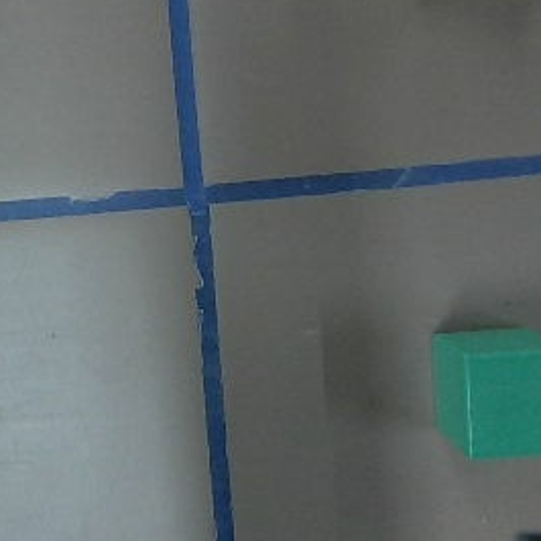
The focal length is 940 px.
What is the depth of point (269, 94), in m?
0.469
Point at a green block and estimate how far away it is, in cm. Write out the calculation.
Location: (501, 379)
Edges: (500, 331), (507, 457)
Size in pixels = sqrt((507 - 500)^2 + (457 - 331)^2) = 126 px
True size: about 6.0 cm
Depth = focal length * true size / size in pixels = 940 * 6.0 / 126 = 44.8 cm
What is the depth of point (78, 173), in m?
0.473
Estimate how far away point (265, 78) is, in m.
0.469
